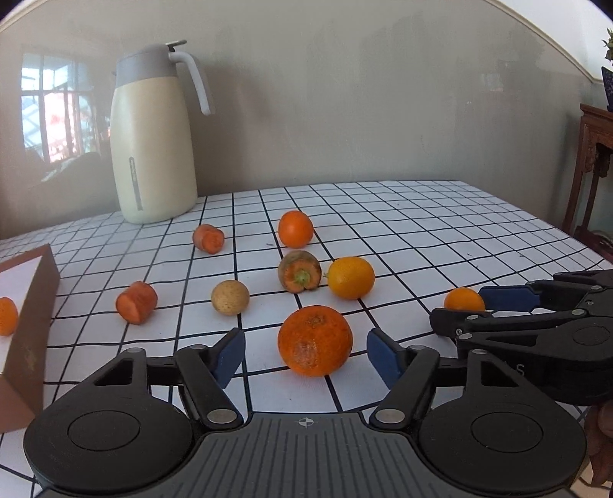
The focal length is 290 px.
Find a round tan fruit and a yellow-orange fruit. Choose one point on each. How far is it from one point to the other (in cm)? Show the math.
Round tan fruit: at (230, 297), depth ~ 20.2 cm
Yellow-orange fruit: at (351, 277), depth ~ 21.4 cm
Gap in the image plane ~ 9.0 cm
Depth gap = 21.4 - 20.2 = 1.2 cm
Distance = sqrt(gap in the image plane**2 + depth gap**2) = sqrt(9.0**2 + 1.2**2) = 9.1 cm
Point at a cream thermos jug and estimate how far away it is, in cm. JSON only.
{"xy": [153, 142], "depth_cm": 33.4}
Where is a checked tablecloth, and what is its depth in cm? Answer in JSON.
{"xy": [422, 238], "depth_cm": 32.9}
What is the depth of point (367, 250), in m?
0.303
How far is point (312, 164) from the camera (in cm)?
54.7
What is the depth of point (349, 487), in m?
0.040
